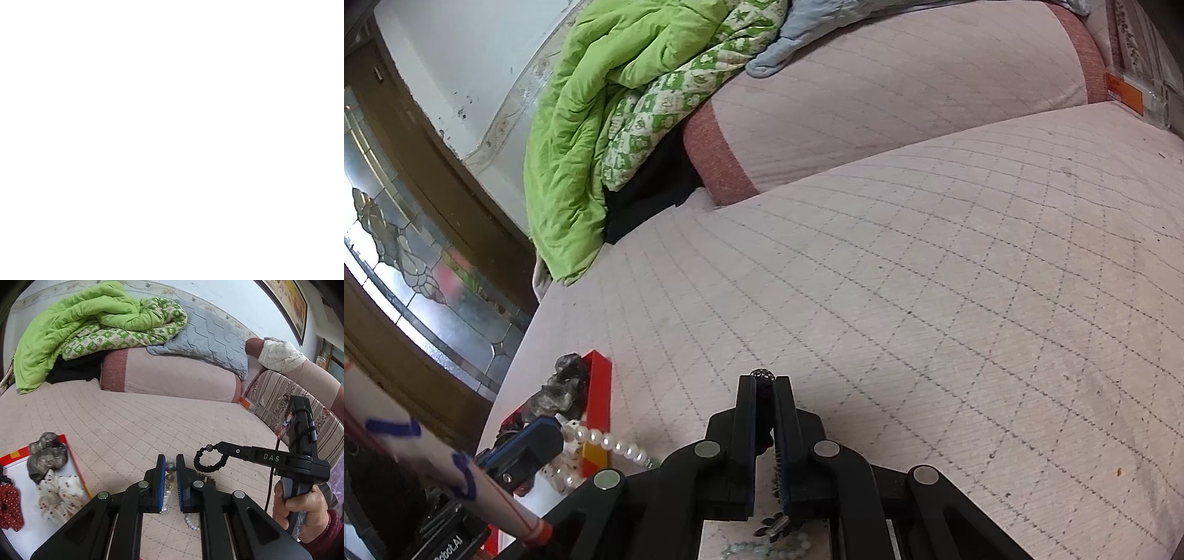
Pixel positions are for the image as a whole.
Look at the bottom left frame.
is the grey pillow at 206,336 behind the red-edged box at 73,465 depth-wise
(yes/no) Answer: yes
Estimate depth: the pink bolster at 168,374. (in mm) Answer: approximately 544mm
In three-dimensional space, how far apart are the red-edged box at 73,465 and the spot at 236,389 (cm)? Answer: approximately 85.9cm
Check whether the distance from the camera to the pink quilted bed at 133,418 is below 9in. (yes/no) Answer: no
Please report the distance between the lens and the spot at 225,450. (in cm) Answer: approximately 19.4cm
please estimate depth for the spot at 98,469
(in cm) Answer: approximately 20.9cm
